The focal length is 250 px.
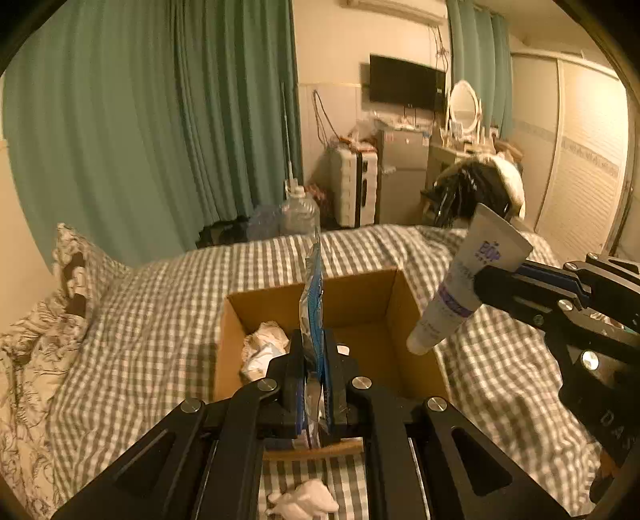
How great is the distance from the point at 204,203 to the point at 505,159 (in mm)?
2329

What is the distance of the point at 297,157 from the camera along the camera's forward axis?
1915 millimetres

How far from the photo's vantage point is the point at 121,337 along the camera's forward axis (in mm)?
347

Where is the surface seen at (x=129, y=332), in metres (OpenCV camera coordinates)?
(-0.338, 0.109, 0.359)

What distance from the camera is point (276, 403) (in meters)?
0.076

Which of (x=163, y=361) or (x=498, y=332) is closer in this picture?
(x=498, y=332)

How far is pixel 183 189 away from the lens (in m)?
1.590

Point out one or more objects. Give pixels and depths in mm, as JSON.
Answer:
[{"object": "open cardboard box", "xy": [352, 291], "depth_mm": 313}, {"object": "checked bed", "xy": [159, 321], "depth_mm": 385}, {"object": "white tube", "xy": [464, 288], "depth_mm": 109}]

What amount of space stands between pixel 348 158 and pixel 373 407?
5.540ft

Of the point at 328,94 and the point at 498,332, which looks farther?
the point at 328,94

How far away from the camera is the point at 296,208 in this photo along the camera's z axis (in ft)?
4.865

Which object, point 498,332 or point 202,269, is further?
point 202,269

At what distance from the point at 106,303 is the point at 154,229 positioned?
0.906 metres

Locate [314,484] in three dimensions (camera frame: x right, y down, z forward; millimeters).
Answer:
(4, 236, 202)

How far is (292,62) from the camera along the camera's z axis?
1402 millimetres

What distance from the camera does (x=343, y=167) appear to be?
1.563 meters

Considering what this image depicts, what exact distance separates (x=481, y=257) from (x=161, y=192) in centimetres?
158.7

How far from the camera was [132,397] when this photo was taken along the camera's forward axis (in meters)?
0.280
